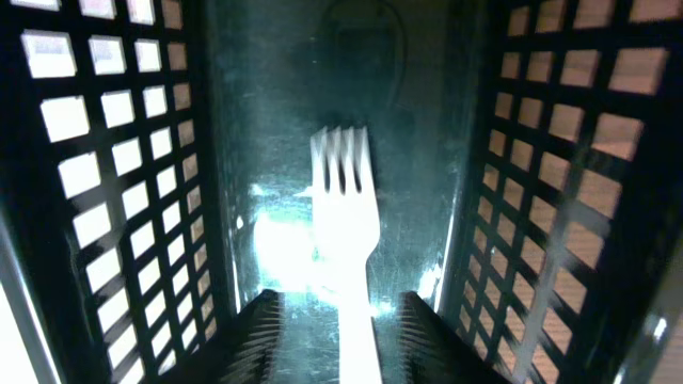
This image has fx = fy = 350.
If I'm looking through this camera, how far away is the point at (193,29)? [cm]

12.0

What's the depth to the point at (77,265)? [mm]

77

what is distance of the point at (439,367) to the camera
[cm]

6.6

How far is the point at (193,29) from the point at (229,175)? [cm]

5.6

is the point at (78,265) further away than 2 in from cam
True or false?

true

